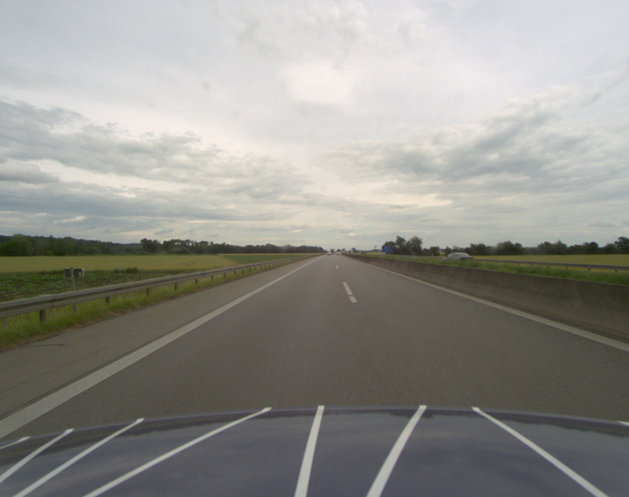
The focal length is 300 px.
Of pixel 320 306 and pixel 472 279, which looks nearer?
pixel 320 306

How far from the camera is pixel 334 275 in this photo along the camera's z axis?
65.8 ft

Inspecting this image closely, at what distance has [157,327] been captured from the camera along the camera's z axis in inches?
281

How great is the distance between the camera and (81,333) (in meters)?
6.83

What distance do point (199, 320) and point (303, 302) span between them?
3.28 metres

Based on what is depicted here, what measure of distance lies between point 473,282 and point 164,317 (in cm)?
962

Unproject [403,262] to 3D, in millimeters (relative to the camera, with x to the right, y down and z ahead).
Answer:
(5992, 947, 20128)

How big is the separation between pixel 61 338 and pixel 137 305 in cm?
302

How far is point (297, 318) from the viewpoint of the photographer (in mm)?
7554

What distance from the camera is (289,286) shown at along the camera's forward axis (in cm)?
1469

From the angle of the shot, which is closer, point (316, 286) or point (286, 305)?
point (286, 305)

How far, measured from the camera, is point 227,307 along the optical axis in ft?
30.8

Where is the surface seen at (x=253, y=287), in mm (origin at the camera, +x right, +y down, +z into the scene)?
(-2945, 1923, 14592)

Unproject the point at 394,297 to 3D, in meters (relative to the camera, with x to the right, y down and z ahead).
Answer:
(2.80, 1.71, 10.34)

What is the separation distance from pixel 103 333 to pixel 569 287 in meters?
10.1

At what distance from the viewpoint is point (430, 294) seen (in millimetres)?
10809

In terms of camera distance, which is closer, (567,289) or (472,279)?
(567,289)

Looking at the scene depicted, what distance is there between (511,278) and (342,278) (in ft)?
35.1

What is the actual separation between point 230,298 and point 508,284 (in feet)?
29.6

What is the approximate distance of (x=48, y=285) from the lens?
108ft

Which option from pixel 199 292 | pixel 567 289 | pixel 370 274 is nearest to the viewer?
pixel 567 289

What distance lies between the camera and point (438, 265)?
15288 millimetres

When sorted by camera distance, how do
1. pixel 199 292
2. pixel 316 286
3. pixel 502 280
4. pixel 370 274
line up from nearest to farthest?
1. pixel 502 280
2. pixel 199 292
3. pixel 316 286
4. pixel 370 274
